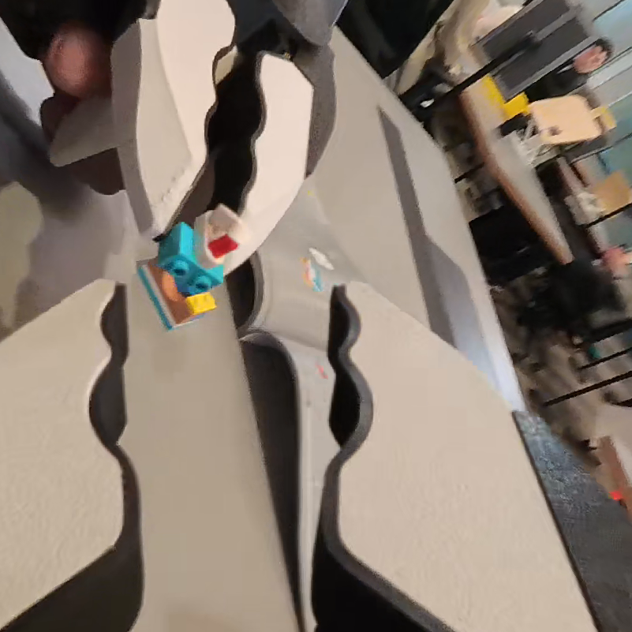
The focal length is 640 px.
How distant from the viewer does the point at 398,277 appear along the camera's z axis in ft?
1.874

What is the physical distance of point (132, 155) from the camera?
15.2 cm

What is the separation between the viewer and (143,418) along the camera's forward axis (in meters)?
0.251

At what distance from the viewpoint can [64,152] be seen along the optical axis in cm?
18.2

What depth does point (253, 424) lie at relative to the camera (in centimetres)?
30.9

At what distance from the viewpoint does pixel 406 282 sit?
0.582 metres

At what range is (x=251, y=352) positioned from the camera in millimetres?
335
